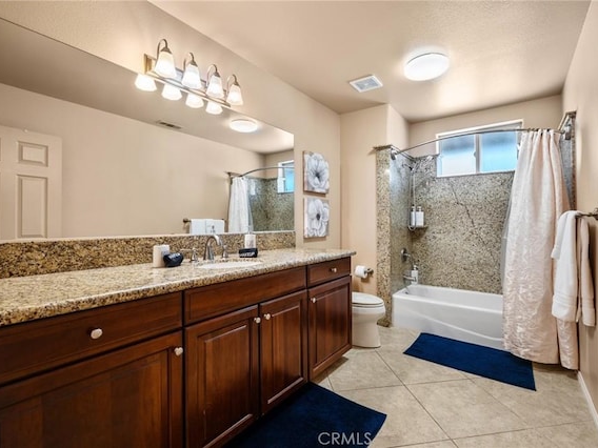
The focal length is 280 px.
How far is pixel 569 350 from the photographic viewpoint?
1.96 metres

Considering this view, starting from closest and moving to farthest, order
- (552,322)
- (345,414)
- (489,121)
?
1. (345,414)
2. (552,322)
3. (489,121)

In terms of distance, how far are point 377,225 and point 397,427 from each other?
187 centimetres

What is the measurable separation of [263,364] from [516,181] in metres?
2.48

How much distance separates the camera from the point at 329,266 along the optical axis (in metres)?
2.04

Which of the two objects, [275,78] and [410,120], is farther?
[410,120]

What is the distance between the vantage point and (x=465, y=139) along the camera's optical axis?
3.29m

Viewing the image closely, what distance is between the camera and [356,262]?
3.18 m

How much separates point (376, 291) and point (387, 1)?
249cm

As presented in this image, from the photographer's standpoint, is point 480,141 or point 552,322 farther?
point 480,141

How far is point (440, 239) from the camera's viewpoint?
3.37 meters

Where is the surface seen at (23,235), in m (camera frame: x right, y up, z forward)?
(-1.17, -0.05, 1.25)

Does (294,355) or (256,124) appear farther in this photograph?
(256,124)

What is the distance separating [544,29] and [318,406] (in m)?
2.82

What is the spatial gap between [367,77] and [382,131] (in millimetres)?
718

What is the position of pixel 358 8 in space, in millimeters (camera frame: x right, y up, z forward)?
(358, 1282, 1681)

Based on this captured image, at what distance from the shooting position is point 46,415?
2.76 ft

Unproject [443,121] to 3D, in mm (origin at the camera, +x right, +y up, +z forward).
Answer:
(1757, 1241, 3379)

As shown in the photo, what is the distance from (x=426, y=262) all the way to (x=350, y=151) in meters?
1.65

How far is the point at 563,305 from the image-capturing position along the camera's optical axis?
1593 millimetres

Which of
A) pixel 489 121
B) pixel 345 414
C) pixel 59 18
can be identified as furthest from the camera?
pixel 489 121

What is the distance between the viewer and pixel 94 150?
57.4 inches

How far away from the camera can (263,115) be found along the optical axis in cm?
235
